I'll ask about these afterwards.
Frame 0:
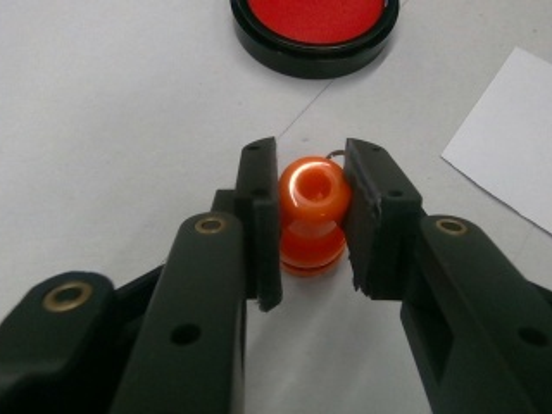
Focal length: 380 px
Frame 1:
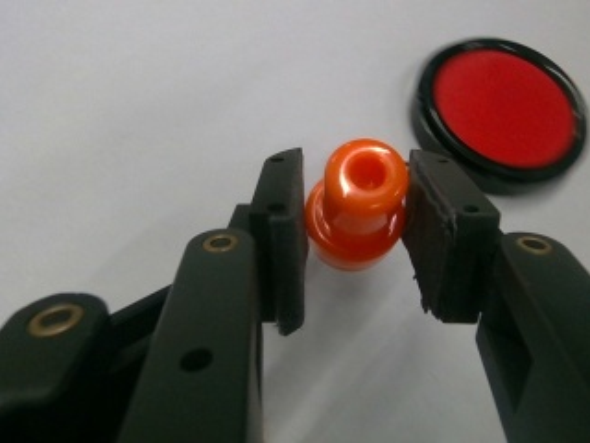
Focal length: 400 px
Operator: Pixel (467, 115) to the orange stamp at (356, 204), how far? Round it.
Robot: The distance is about 0.08 meters.
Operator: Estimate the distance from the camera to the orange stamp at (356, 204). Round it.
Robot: Depth: 0.09 meters.
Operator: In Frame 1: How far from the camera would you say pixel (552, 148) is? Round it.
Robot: Roughly 0.14 meters.
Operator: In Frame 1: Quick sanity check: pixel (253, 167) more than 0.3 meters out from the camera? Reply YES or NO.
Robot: NO
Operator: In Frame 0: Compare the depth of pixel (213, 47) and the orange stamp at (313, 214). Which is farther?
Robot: I'd go with pixel (213, 47).
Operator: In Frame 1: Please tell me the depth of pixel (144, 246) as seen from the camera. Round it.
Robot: Close to 0.13 meters.
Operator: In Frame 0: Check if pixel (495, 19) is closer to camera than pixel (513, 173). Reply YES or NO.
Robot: NO
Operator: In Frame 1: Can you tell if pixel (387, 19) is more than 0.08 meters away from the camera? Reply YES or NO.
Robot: YES
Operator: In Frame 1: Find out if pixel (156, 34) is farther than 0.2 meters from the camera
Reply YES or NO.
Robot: NO
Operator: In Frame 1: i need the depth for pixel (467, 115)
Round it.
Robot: The camera is 0.14 meters from pixel (467, 115).
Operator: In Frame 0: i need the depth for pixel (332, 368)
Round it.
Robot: Maybe 0.11 meters.
